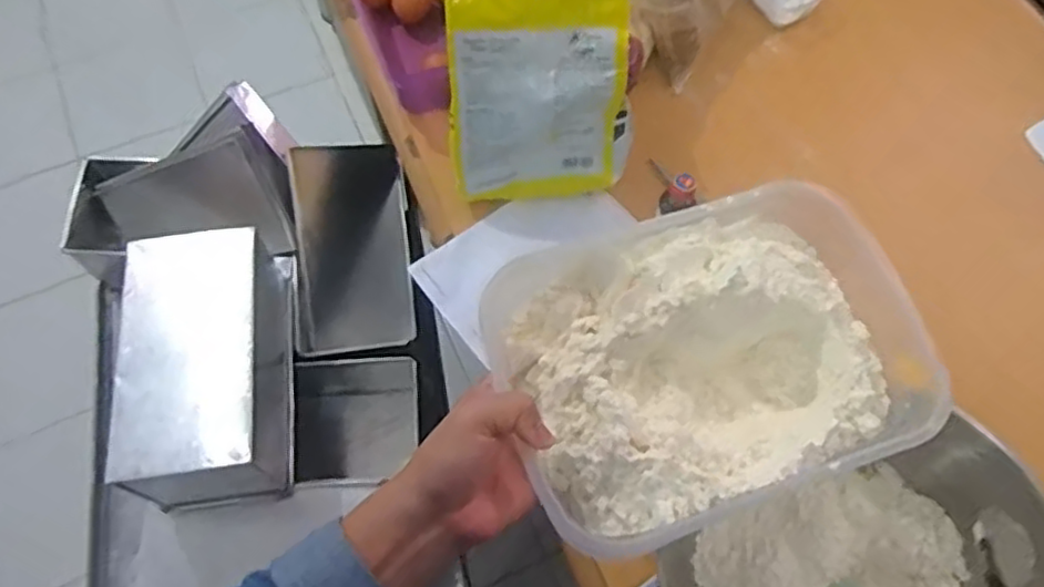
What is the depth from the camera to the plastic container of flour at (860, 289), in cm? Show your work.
Opposite edges: (523, 462), (915, 306)
Physical size across the line of sight ≈ 25.4 cm
Size in pixels = √((915 − 523)² + (462 − 306)²) = 422 px
Focal length ≈ 730 px
Depth = focal length × physical size ÷ size in pixels = 730 × 25.4 ÷ 422 = 43.9 cm
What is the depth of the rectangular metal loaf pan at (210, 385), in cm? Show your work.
Opposite edges: (200, 232), (198, 504)
Physical size across the line of sight ≈ 27.3 cm
Size in pixels = √((200 − 198)² + (504 − 232)²) = 272 px
Depth = focal length × physical size ÷ size in pixels = 730 × 27.3 ÷ 272 = 73.3 cm
